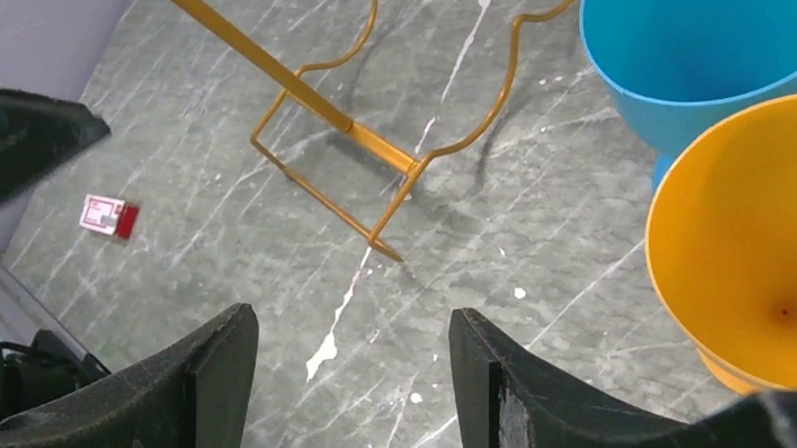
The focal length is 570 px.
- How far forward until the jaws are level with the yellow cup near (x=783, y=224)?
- About 56mm
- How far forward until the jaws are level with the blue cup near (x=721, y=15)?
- About 138mm
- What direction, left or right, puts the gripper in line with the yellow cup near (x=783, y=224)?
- Right
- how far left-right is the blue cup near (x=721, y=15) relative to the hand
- Right by 146mm
